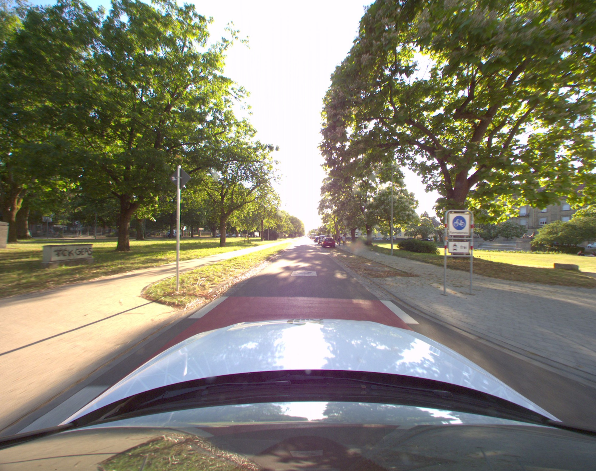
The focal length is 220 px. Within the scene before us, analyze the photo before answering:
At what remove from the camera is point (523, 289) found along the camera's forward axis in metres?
6.29

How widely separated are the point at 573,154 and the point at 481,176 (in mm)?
5211

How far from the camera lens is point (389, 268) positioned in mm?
10963

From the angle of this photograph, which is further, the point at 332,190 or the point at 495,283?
the point at 332,190

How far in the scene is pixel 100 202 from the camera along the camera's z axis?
39.5m

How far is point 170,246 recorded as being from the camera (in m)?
20.9

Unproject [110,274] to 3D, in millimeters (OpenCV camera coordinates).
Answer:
(-6101, 1266, 7113)

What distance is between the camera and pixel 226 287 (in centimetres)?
652

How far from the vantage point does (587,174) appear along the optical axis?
10.1 meters

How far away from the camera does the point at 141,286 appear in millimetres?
5795

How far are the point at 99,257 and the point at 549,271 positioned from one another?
18832mm

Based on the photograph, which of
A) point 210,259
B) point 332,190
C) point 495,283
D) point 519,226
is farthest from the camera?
point 519,226

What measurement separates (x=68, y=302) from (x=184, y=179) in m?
3.41

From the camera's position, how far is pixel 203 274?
7672mm

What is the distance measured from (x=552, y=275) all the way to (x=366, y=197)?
83.1 ft

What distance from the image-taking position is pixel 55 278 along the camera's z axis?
20.0ft

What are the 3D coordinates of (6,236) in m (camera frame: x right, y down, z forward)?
(-16.91, 0.14, 12.76)

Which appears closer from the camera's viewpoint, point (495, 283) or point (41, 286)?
point (41, 286)

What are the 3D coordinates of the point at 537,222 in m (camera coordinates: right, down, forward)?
(76.53, -3.58, 72.44)

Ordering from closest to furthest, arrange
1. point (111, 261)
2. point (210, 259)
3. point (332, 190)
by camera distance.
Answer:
1. point (111, 261)
2. point (210, 259)
3. point (332, 190)

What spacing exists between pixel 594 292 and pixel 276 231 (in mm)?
58654

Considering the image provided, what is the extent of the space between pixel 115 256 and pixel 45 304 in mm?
7424
